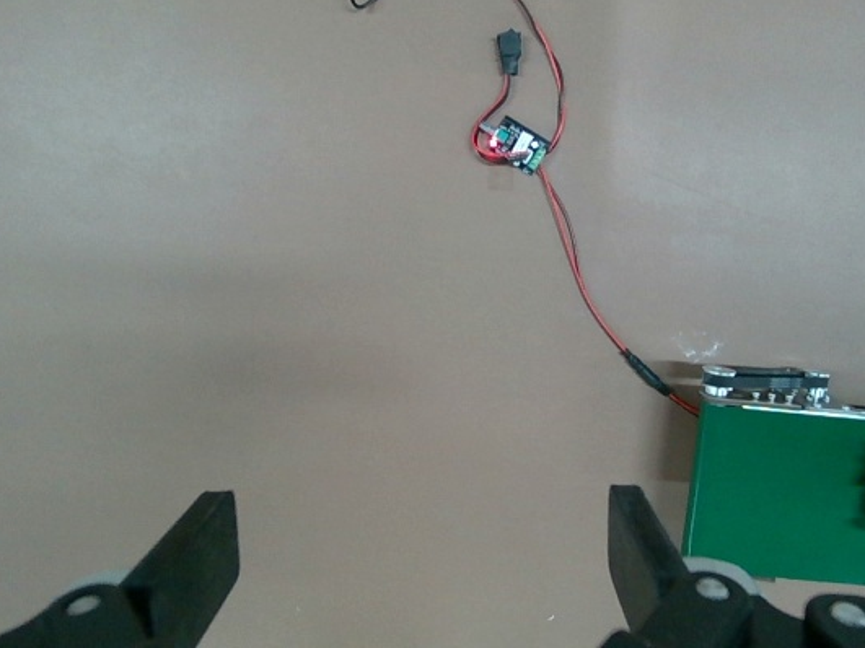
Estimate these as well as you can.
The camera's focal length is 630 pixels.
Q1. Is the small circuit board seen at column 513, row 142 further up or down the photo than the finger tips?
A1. up

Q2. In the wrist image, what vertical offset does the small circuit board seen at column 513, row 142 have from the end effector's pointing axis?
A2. up: 13.6 cm

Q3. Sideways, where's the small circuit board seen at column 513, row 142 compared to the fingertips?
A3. right: 5.2 cm

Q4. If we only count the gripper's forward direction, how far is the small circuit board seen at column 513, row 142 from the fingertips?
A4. ~41.8 cm

